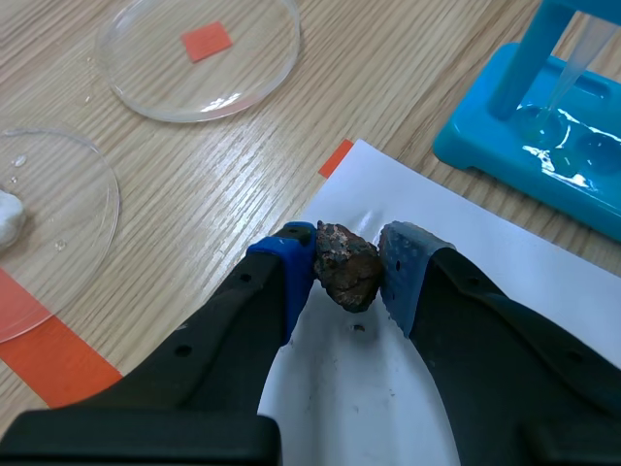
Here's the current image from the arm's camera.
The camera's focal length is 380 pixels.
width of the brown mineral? about 0.9 inches
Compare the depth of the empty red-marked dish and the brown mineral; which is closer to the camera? the brown mineral
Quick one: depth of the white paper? about 5.0 inches
